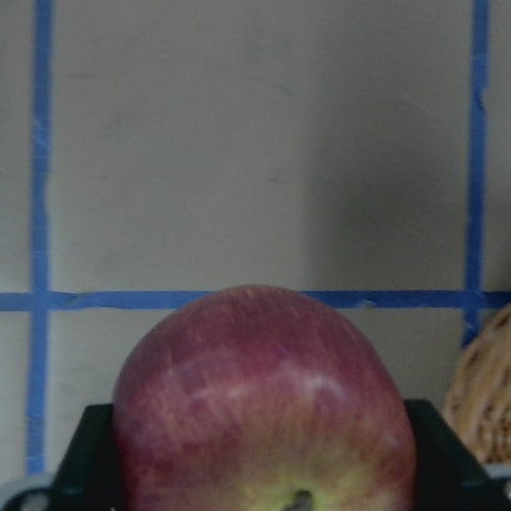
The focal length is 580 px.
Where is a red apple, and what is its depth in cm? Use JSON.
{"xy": [257, 409], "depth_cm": 12.7}
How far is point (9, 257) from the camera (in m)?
0.308
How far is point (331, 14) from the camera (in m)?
0.316
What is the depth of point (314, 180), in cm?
31.8
